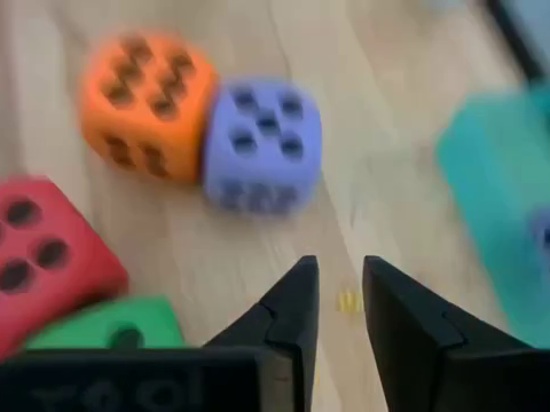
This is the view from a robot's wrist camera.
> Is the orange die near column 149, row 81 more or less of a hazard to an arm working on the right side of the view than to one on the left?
Less.
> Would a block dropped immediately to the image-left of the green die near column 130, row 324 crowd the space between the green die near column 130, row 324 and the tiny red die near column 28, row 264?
Yes.
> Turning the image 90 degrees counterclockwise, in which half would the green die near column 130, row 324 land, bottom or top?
Bottom.
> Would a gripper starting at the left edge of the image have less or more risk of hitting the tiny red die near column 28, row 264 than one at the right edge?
More.
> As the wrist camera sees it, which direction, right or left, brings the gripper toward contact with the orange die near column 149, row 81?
Left.
